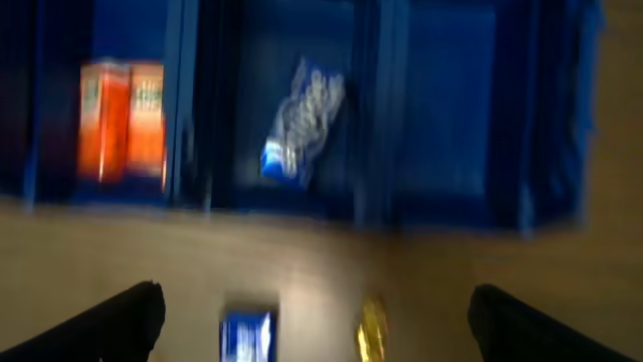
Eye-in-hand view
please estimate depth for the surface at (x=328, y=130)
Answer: Approximately 0.214 m.
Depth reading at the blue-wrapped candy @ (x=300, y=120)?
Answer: Approximately 0.210 m.
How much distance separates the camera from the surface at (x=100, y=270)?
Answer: Approximately 0.234 m.
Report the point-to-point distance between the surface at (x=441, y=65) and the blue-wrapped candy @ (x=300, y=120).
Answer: Approximately 0.114 m.
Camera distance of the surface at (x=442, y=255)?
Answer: Approximately 0.243 m.
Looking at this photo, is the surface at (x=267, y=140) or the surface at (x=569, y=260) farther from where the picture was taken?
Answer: The surface at (x=569, y=260).
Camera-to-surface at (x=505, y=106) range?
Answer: Approximately 0.217 m.
